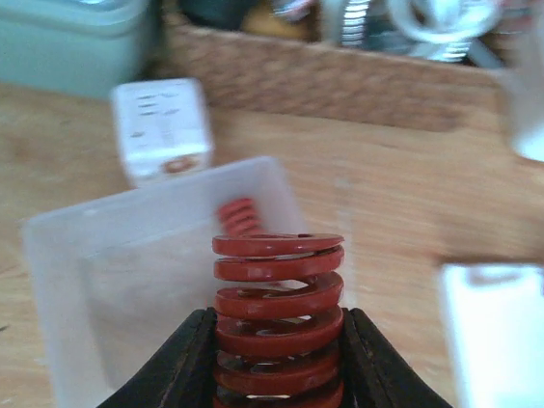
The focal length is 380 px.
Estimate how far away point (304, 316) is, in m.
0.082
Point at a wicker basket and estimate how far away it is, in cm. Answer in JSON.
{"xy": [251, 72], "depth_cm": 27.8}
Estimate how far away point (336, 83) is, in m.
0.288
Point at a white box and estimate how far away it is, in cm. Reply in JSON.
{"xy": [122, 262], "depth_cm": 26.2}
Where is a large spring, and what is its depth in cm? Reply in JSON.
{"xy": [276, 373], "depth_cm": 7.6}
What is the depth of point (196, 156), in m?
0.255
